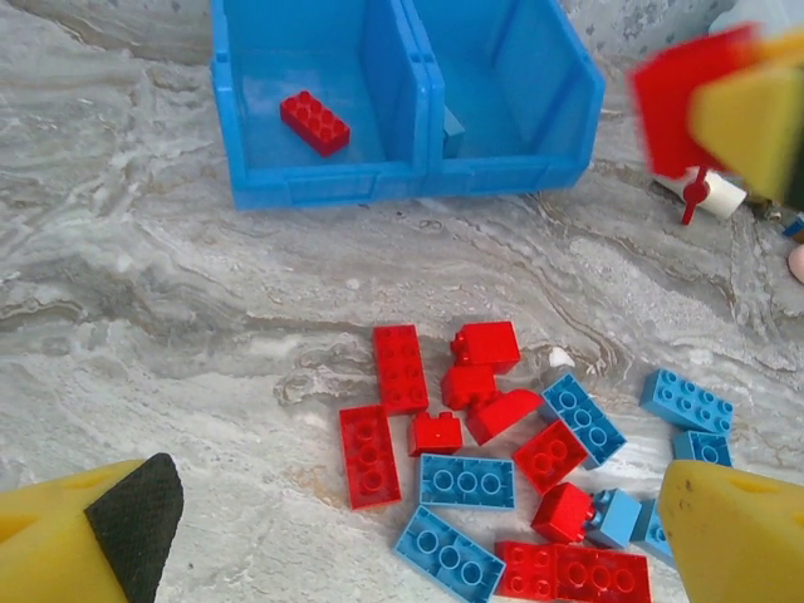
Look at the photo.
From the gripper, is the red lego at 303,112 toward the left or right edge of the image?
left

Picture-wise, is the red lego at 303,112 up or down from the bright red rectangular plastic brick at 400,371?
up

